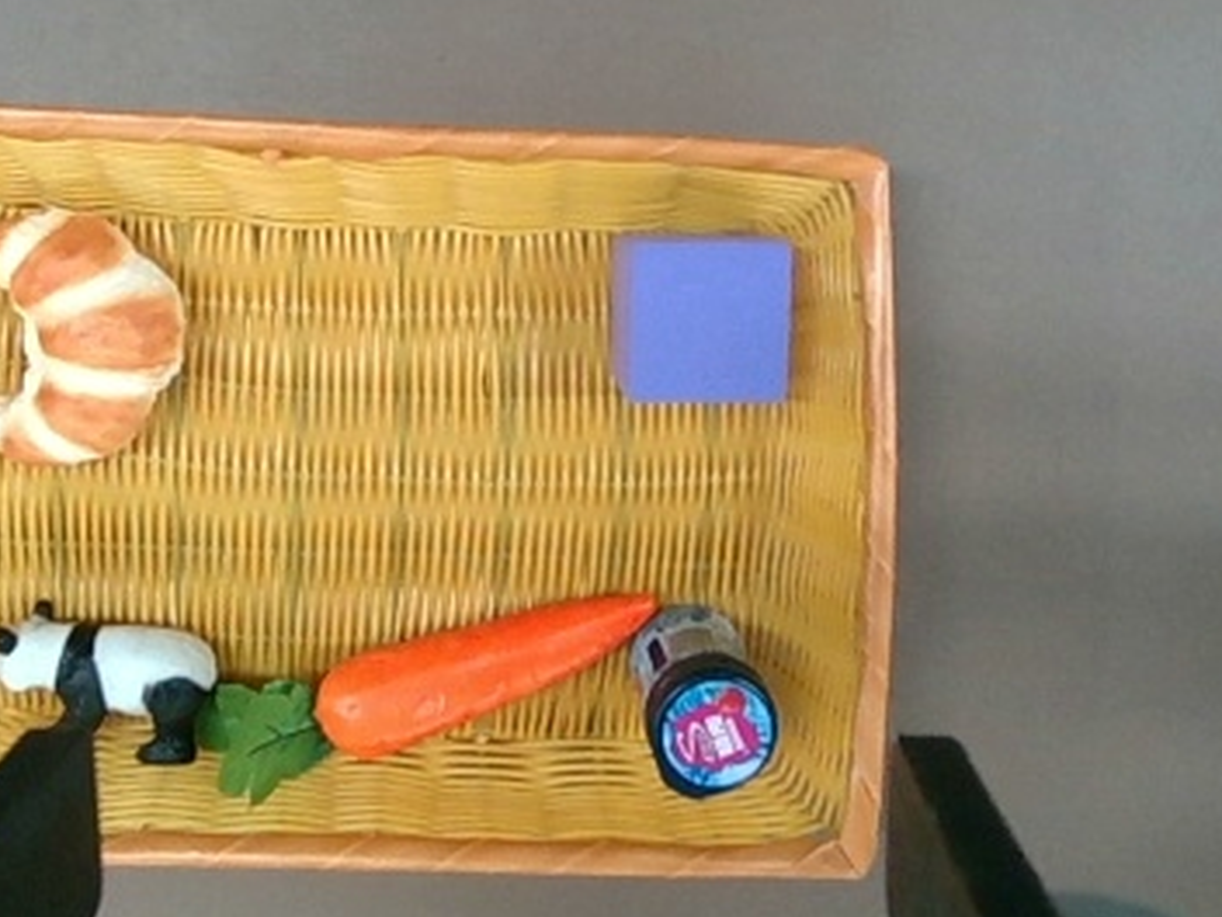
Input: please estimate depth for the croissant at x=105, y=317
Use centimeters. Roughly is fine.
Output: 50 centimeters.
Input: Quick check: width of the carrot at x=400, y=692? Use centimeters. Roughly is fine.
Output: 3 centimeters.
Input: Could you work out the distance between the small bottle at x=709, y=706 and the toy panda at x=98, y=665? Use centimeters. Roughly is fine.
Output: 24 centimeters.
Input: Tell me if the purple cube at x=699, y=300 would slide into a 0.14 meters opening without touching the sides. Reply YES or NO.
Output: YES.
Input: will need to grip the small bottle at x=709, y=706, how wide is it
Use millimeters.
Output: 42 millimeters.
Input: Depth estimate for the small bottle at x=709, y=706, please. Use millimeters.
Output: 490 millimeters.
